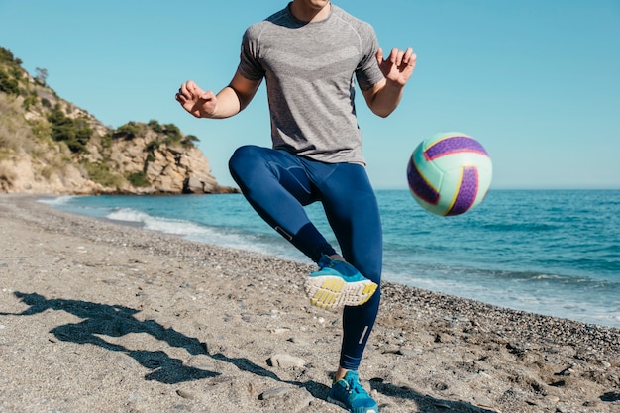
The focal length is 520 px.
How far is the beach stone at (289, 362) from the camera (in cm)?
412.5
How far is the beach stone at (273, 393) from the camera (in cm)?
337.1
